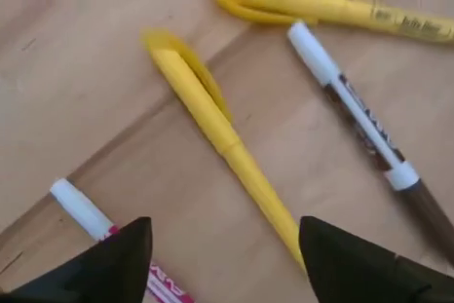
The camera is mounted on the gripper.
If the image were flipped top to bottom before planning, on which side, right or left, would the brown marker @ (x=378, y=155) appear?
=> right
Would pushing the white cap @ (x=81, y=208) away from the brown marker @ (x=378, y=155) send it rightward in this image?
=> no
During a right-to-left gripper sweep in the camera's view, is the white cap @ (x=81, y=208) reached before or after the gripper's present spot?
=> after
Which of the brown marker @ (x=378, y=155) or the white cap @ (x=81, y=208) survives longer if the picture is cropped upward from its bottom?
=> the brown marker
